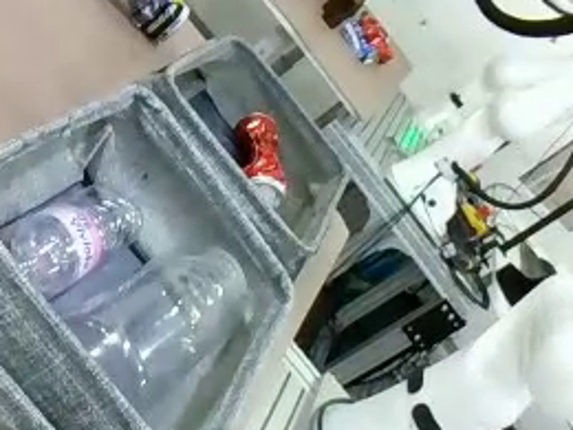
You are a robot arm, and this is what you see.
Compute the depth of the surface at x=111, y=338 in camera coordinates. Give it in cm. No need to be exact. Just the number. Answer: 54
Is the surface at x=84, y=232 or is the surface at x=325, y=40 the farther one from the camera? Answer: surface at x=325, y=40
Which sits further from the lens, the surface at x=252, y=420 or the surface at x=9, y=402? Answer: surface at x=252, y=420
